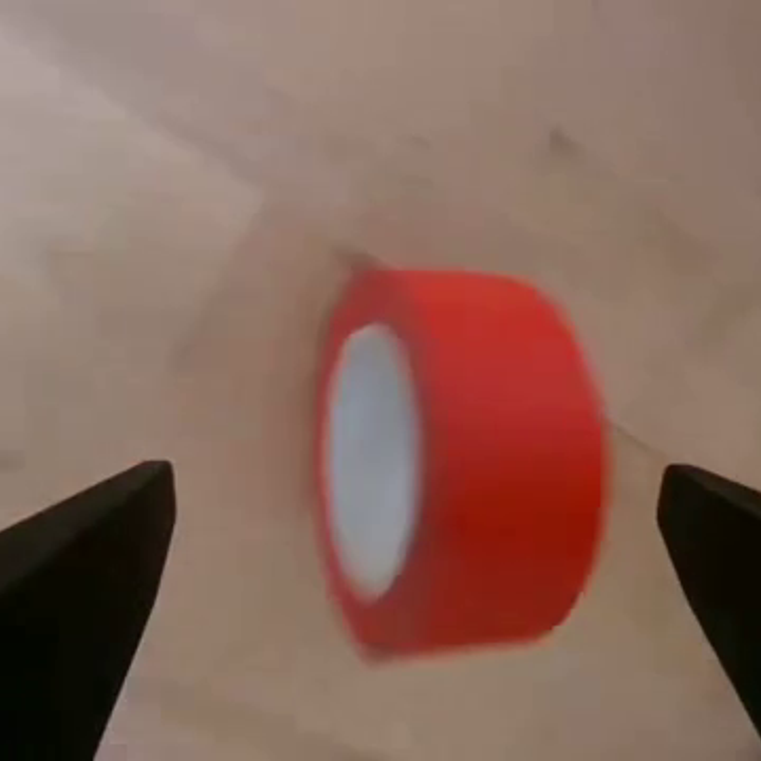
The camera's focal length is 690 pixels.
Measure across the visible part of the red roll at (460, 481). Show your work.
True size ≈ 5.4 cm
Opposite edges: (460, 273), (460, 645)
Apparent size = 645 - 273 = 372 px
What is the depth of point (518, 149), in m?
0.148
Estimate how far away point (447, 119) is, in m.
0.142
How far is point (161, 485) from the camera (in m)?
0.102
